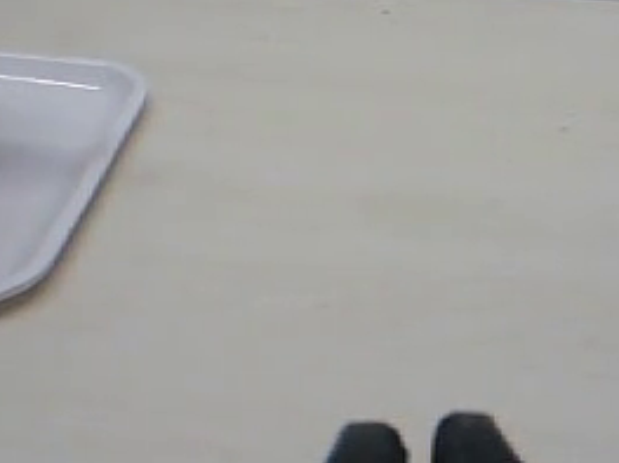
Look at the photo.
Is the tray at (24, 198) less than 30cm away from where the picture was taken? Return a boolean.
false

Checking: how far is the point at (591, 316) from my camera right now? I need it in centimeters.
43.7cm

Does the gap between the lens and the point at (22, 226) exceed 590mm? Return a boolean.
false

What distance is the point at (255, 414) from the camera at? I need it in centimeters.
38.7cm

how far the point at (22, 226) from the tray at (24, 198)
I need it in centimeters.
2.2cm

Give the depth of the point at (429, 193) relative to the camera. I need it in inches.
19.9in

